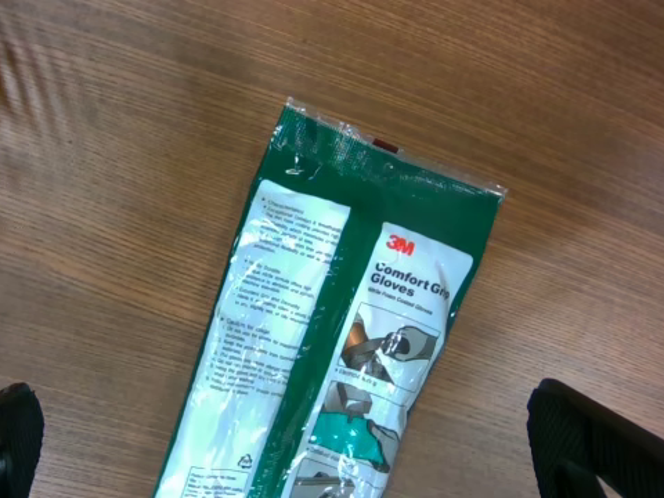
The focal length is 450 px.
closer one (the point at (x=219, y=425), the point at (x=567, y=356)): the point at (x=219, y=425)
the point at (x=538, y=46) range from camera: 28.8 cm
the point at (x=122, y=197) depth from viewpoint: 23.7 cm
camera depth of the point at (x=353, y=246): 24.9 cm
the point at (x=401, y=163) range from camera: 25.8 cm
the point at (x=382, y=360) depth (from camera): 25.6 cm
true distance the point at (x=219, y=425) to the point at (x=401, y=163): 17.6 cm
